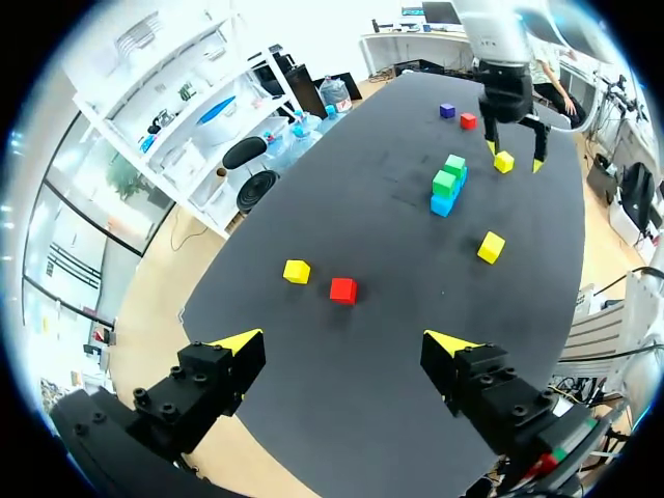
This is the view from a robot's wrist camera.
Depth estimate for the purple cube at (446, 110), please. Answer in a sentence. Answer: The image puts the purple cube at (446, 110) at a depth of 42 centimeters.
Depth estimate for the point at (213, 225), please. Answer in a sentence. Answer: The image puts the point at (213, 225) at a depth of 143 centimeters.
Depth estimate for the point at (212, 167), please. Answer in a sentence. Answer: The image puts the point at (212, 167) at a depth of 121 centimeters.
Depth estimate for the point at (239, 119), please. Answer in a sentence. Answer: The image puts the point at (239, 119) at a depth of 116 centimeters.
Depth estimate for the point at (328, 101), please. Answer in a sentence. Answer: The image puts the point at (328, 101) at a depth of 178 centimeters.
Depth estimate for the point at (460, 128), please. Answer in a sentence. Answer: The image puts the point at (460, 128) at a depth of 42 centimeters.
